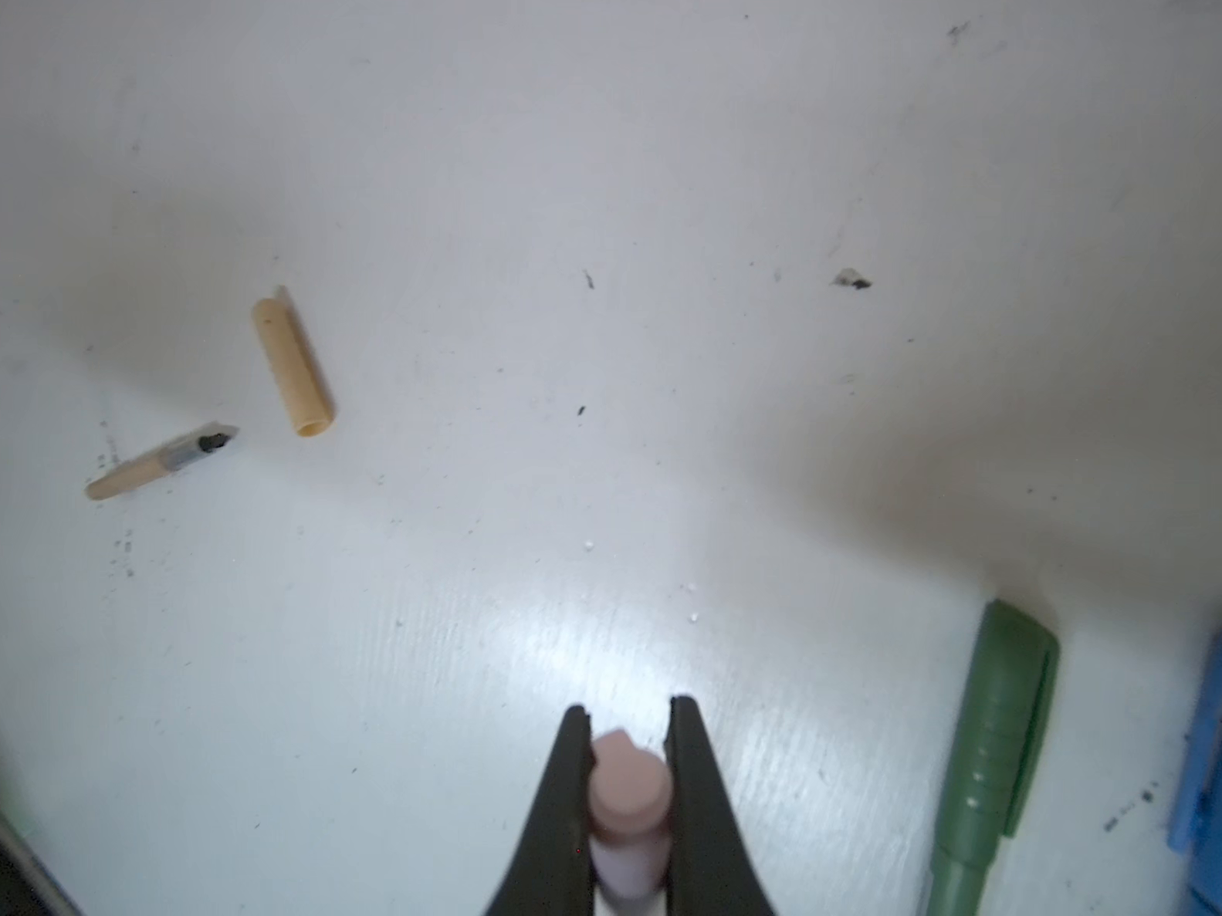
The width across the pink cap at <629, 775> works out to 1.2 cm.
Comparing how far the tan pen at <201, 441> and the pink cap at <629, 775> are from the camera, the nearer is the pink cap.
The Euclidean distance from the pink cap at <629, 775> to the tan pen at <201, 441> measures 26.4 cm.
